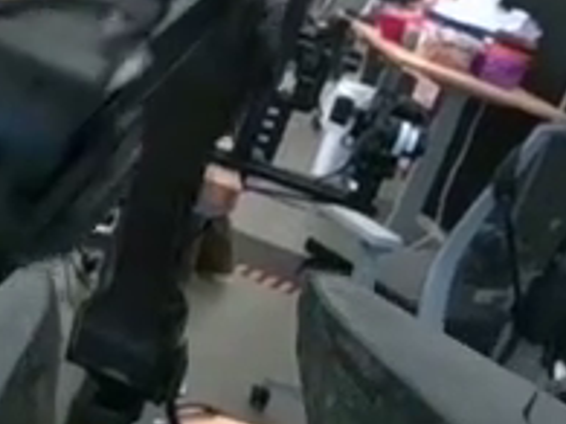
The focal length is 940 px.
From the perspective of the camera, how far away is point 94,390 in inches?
28.37

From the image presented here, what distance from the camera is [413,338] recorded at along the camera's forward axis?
0.294ft

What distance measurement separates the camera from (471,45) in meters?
4.092

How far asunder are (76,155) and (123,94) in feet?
0.096

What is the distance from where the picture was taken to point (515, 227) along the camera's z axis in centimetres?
223.2

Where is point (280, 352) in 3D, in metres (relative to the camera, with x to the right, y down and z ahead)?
(-0.024, 0.440, 3.047)

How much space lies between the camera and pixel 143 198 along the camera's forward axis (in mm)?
609

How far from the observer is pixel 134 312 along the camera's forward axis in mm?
673

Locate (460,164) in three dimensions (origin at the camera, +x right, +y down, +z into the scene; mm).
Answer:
(722, -210, 4197)

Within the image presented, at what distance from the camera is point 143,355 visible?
69.0 centimetres

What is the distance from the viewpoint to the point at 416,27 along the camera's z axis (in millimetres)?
4166

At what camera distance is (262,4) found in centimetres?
49.9

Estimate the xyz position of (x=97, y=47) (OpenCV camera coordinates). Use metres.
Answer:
(-0.061, -0.053, 0.300)
